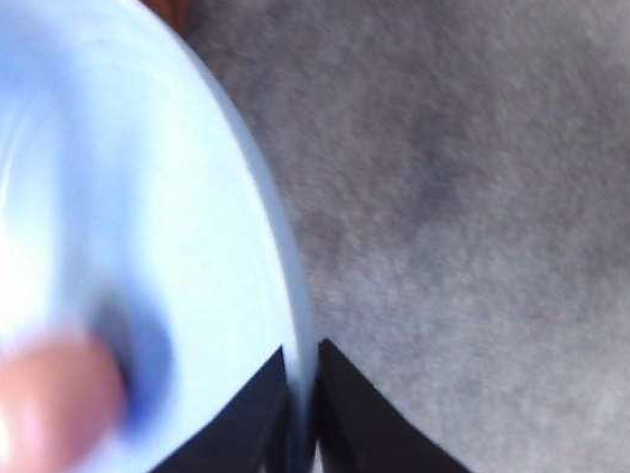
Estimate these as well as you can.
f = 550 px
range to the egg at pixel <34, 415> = 16.8 cm
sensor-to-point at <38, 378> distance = 17.2 cm
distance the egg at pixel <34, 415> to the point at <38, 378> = 1.1 cm
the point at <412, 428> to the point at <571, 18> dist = 15.9 cm
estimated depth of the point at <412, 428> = 8.5 cm
